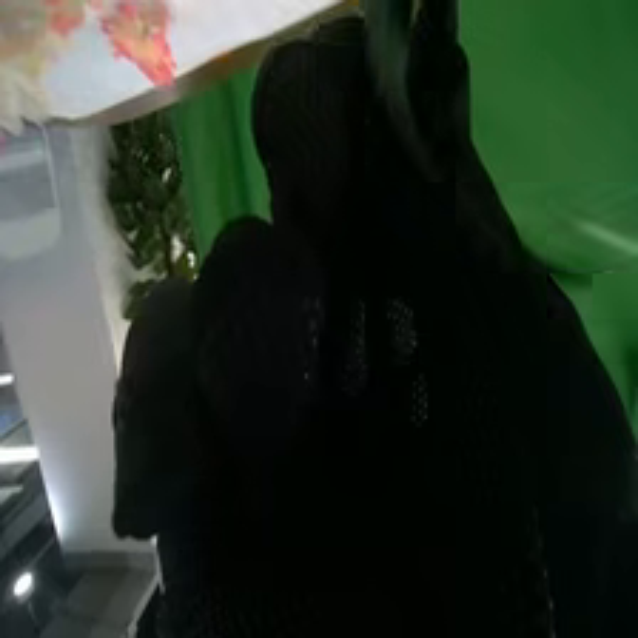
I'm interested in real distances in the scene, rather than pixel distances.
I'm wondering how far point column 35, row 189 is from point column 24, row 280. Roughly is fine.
2ft
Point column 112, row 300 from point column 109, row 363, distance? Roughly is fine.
1ft
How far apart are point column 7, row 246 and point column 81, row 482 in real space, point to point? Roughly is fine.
4ft
